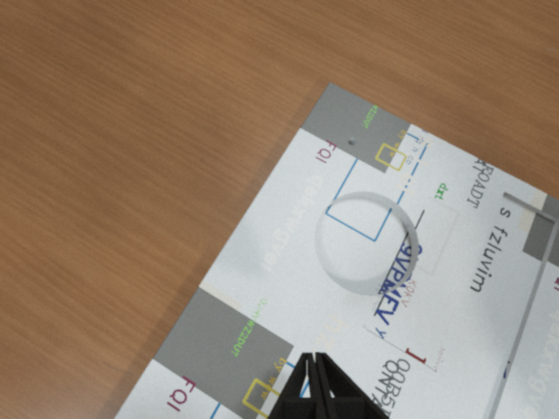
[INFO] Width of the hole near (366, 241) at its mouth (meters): 0.049 m
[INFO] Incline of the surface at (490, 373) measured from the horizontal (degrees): 0 degrees
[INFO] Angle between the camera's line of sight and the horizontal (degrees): 74 degrees
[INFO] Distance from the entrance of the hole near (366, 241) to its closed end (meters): 0.008 m
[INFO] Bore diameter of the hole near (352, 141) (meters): 0.004 m
